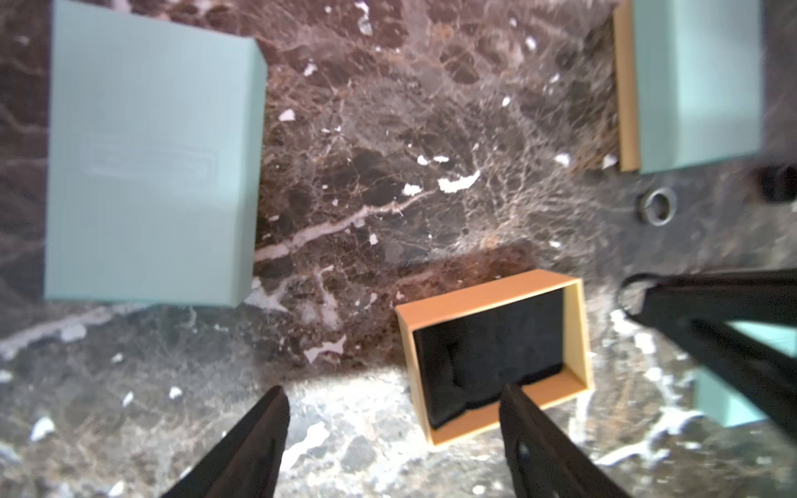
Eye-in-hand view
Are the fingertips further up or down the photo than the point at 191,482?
up

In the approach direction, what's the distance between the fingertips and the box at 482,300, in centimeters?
3.2 centimeters

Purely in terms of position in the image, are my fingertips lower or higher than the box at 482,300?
lower

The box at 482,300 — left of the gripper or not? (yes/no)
no

